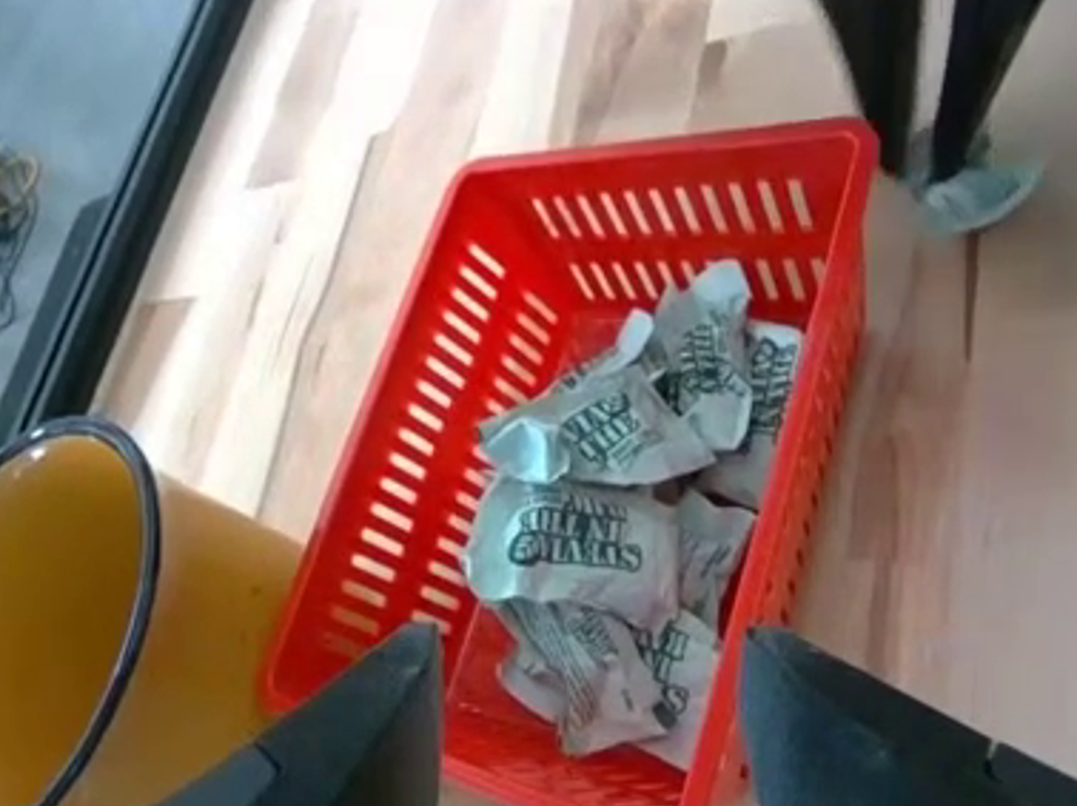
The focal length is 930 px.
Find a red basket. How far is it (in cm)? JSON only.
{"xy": [574, 229], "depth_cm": 25.1}
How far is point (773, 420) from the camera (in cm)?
21.8
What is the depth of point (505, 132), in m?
0.335
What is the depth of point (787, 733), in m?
0.091
